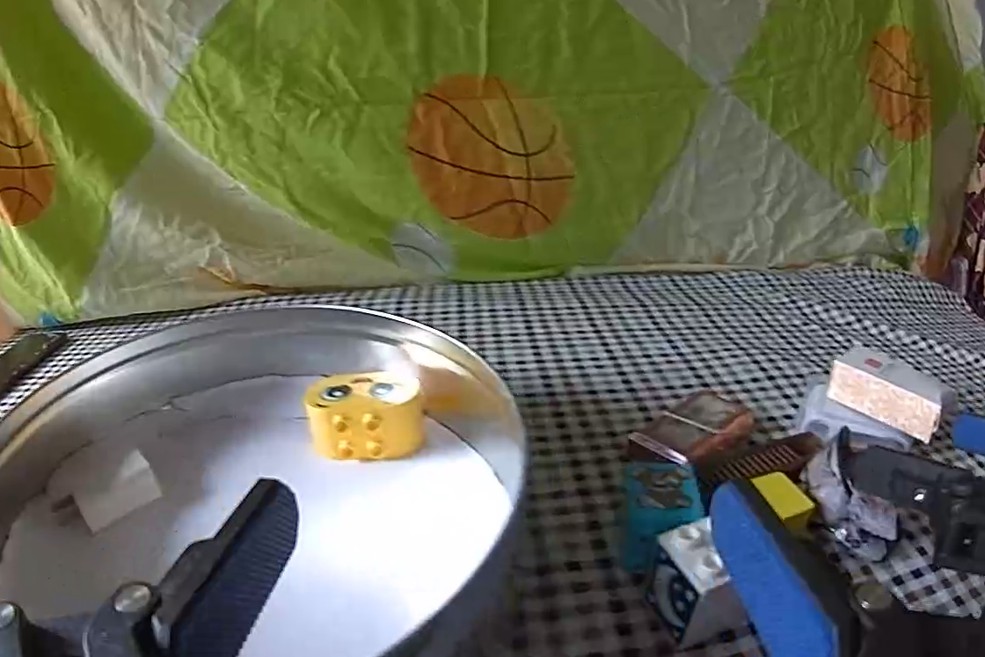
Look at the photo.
Q1. If a gripper meant to grasp the leftmost of the yellow toy brick seen at [364, 416] or the white block seen at [113, 486] in the image slipped onto the other one, which did it end up grasping?
A1. the yellow toy brick

Q2. Which way would a fan aimed from the yellow toy brick seen at [364, 416] at the white block seen at [113, 486] push the air, left or right as seen by the camera?
A2. left

